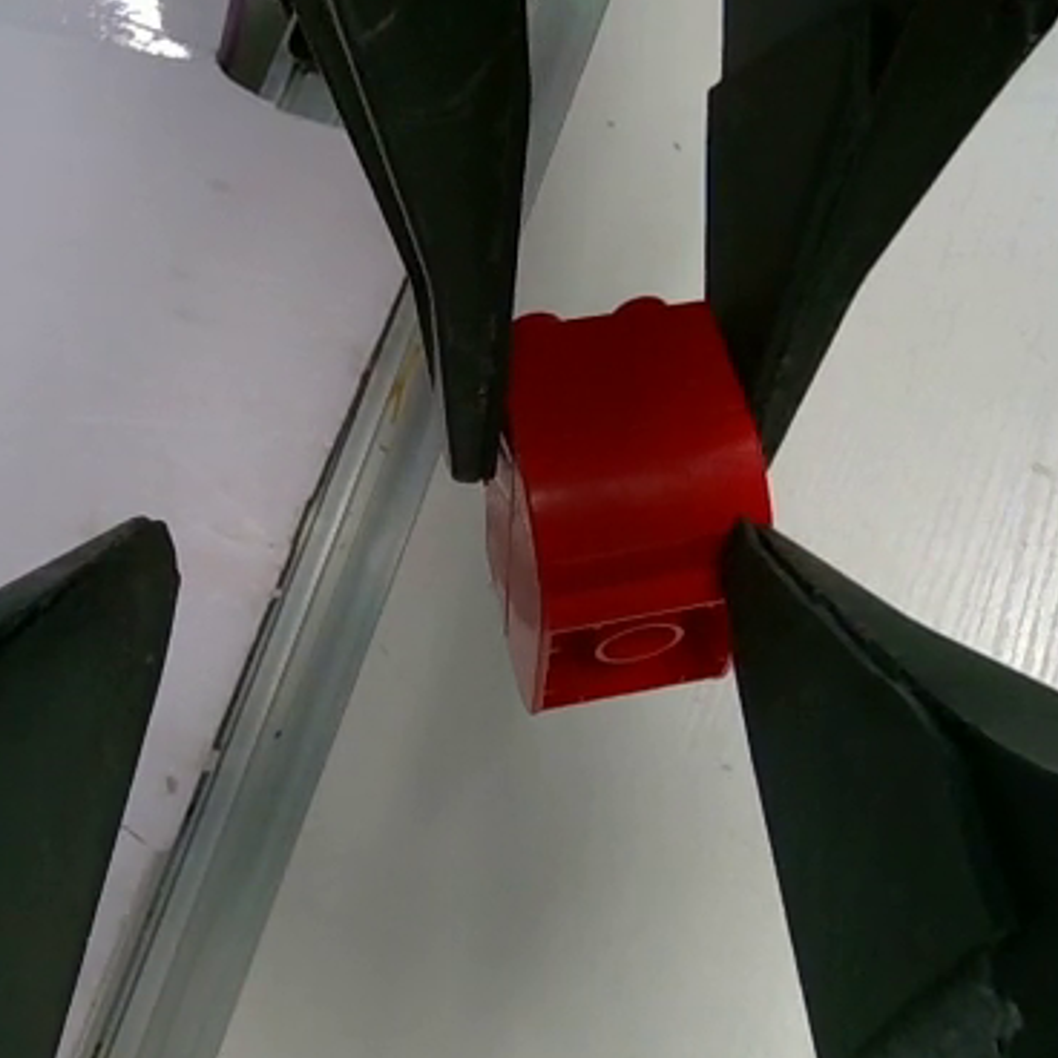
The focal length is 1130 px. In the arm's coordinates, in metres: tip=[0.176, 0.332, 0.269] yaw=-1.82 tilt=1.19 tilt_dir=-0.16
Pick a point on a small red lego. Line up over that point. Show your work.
Small red lego: pixel (633, 467)
Spot straight below the gripper: (489, 577)
Gap right in the picture ≈ 0.025 m
Gap up in the picture ≈ 0.010 m
Picture right, in the arm's axes = (cos(yaw), sin(yaw)) = (cos(-1.82), sin(-1.82)) = (-0.247, -0.969)
Picture up, in the arm's axes = (-sin(yaw), cos(yaw)) = (0.969, -0.247)
Move = gap right * picture right + gap up * picture up = 0.025 * (-0.247, -0.969) + 0.010 * (0.969, -0.247) = (0.004, -0.027) m
Goal = tip + move = (0.176, 0.332) + (0.004, -0.027) = (0.180, 0.305) m
Distance to move = sqrt(0.004^2 + (-0.027)^2) = 0.027 m
Lined up before the move (within 0.02 m)? 0.027 >= 0.02, so no
